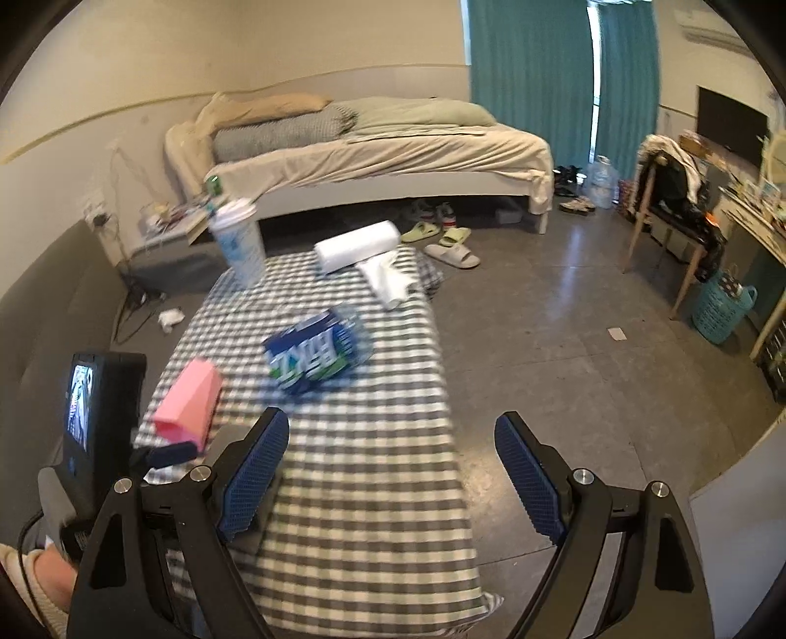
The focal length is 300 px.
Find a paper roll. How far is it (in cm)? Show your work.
Location: (339, 251)
Edges: (317, 260), (397, 230)
Size in pixels = sqrt((397 - 317)**2 + (260 - 230)**2) = 85 px
Real size ~ 14.7 cm
Distance from the camera = focal length * real size / size in pixels = 300 * 14.7 / 85 = 51.9 cm
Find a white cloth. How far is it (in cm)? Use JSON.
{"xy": [391, 285], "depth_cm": 42.3}
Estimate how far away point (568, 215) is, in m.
1.91
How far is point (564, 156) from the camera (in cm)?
264.7
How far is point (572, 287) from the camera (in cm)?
126.3
